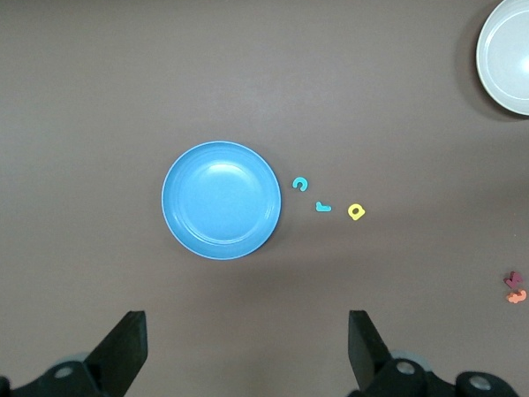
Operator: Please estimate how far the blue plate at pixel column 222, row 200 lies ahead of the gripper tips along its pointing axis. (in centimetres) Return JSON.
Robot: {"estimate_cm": 42.3}
